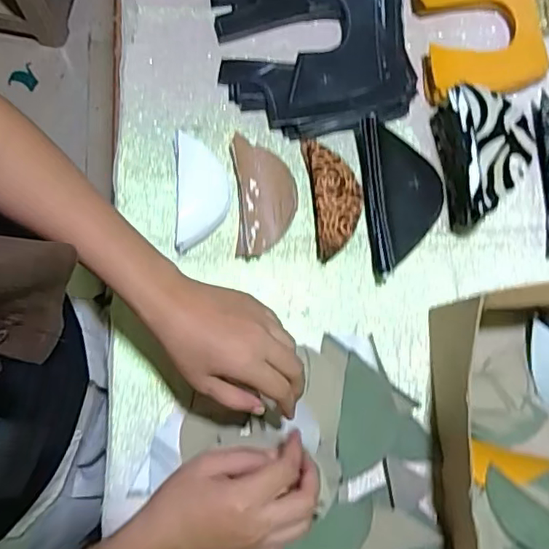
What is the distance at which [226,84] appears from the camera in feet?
1.882

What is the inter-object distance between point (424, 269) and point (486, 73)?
0.214 metres

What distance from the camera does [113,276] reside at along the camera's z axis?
394 mm

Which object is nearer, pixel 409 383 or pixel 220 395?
pixel 220 395

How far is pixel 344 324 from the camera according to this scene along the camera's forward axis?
1.776 feet

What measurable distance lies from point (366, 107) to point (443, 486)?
13.87 inches

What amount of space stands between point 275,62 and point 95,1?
0.989 m

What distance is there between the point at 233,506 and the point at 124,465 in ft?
0.553

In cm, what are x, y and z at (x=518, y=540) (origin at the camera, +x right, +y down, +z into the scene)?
(21.0, 22.8, 51.5)

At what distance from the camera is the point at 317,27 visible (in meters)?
0.580

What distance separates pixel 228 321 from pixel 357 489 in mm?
219

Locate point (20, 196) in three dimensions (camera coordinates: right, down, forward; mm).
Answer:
(-170, -53, 368)

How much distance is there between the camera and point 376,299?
0.550 m

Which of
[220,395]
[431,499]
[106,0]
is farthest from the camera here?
[106,0]

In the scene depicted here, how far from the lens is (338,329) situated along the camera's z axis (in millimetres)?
539

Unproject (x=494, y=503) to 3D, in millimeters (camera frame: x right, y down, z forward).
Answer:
(191, 198, 517)

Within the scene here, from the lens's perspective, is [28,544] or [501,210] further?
[501,210]

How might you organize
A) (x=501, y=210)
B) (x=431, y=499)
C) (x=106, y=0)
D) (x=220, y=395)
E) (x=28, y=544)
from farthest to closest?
(x=106, y=0)
(x=501, y=210)
(x=431, y=499)
(x=28, y=544)
(x=220, y=395)

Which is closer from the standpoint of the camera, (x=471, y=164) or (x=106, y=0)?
(x=471, y=164)

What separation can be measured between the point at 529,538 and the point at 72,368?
414 millimetres

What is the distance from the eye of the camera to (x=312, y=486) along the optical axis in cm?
40.6

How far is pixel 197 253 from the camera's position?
54.6 cm

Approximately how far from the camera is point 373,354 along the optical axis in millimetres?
535
